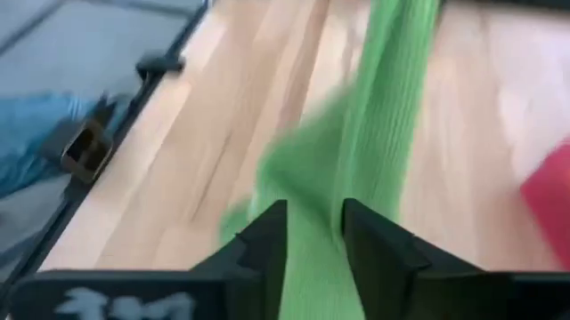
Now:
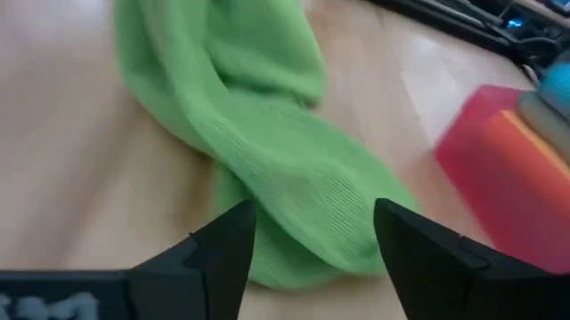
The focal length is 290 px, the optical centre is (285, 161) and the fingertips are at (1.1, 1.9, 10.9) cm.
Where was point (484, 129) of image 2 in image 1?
[564, 181]
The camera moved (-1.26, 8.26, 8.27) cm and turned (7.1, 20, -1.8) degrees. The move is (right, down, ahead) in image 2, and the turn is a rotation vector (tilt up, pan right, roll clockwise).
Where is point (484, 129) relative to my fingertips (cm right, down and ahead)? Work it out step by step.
In image 1: (564, 181)
Lens distortion: small
Corrected for the turn = (564, 181) rotated by (-7.1, -20, 1.8) degrees = (415, 215)
Shift in y = 215 - 129 = 86 px
Pixels from centre = 215 - 161 = 54 px
Depth = (focal length * move down - pixels from centre * move ahead) / shift = (290 * 8.26 - 54 * 8.27) / 86 = (2395.4 - 446.58) / 86 = 1948.82 / 86 = 22.7 cm
Right of the camera ~ 15.7 cm
Down from the camera ~ -2.6 cm
From the fingertips = (right, down, depth) - fingertips = (15.7, -2.6, 22.7) - (1.1, 1.9, 10.9) = (14.6, -4.5, 11.8) cm
Between the fingers? no
